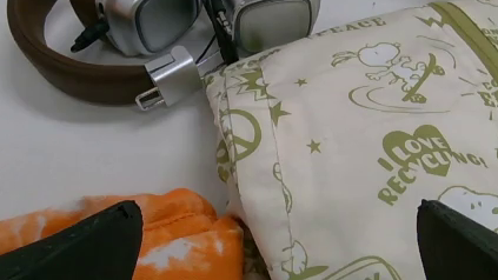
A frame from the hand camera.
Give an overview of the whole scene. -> Several items are gathered on a white surface, seen from just behind a gripper's two dark jaws. A cream fabric item with green prints fills much of the right side, while an orange and white cloth lies at the lower left. A brown belt with a metal buckle curves across the upper left, near some silver-grey objects.
How far is the cream Snoopy-print bag at (x=433, y=178) beyond where the jaws currently end, along the gripper axis? -> 0.042 meters
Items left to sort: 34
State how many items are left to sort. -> 34 items
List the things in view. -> printed fabric item, brown belt, orange and white cloth, silver-grey objects, gripper jaws
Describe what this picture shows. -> A cream fabric item with green cartoon prints lies on a white surface beside a brown belt and an orange and white cloth, with dark gripper jaws at the lower edges.
Check whether the end effector's approach axis comes within 0.03 meters of the cream Snoopy-print bag at (x=433, y=178). -> no
